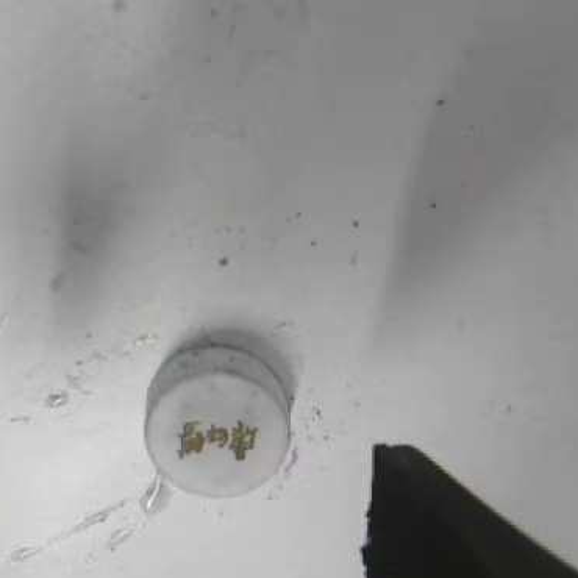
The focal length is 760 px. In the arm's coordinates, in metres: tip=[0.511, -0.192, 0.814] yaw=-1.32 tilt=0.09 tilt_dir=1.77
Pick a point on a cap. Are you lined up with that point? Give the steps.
Cap: pixel (217, 419)
Spot straight below the gripper: (192, 420)
Gap right in the image ≈ 0.005 m
Gap up in the image ≈ 0.001 m
Image right, in the arm's axes = (cos(yaw), sin(yaw)) = (cos(-1.32), sin(-1.32)) = (0.248, -0.969)
Image up, in the arm's axes = (-sin(yaw), cos(yaw)) = (0.969, 0.248)
Move = gap right × image right + gap up × image up = 0.005 × (0.248, -0.969) + 0.001 × (0.969, 0.248) = (0.002, -0.005) m
Target = tip + move = (0.511, -0.192) + (0.002, -0.005) = (0.513, -0.197) m
Distance to move = √(0.002² + (-0.005)²) = 0.005 m
Lined up (within 0.02 m)? 0.005 < 0.02, so yes
